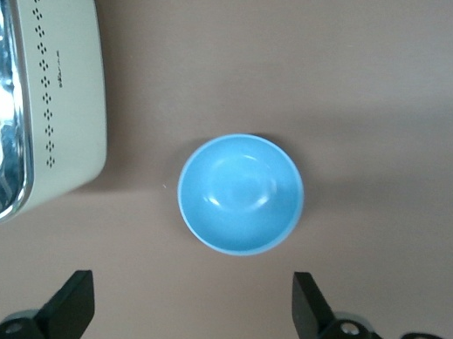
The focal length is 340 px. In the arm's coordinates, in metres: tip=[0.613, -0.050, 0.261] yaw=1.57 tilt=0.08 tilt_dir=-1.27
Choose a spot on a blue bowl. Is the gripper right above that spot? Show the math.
Blue bowl: at (241, 190)
Where the gripper would land: (220, 193)
Error right in the image ≈ 0.024 m
Error up in the image ≈ 0.003 m
Image right, in the arm's axes = (cos(yaw), sin(yaw)) = (cos(1.57), sin(1.57)) = (0.001, 1.000)
Image up, in the arm's axes = (-sin(yaw), cos(yaw)) = (-1.000, 0.001)
Move = error right × image right + error up × image up = 0.024 × (0.001, 1.000) + 0.003 × (-1.000, 0.001) = (-0.003, 0.024) m
Goal = tip + move = (0.613, -0.050) + (-0.003, 0.024) = (0.610, -0.026) m
Distance to move = √((-0.003)² + 0.024²) = 0.024 m
Lined up (within 0.02 m)? 0.024 ≥ 0.02, so no
